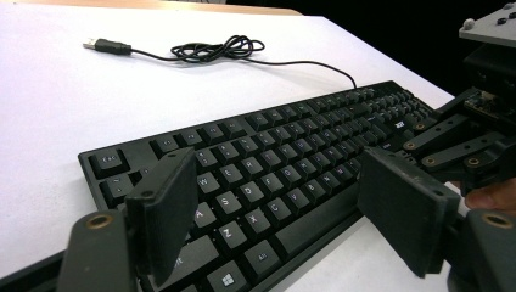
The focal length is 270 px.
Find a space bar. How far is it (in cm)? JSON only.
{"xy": [296, 236], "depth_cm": 16.7}
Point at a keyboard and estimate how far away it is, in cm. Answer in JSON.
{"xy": [278, 153], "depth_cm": 21.7}
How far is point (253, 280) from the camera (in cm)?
14.3
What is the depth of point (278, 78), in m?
0.35
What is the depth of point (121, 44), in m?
0.28
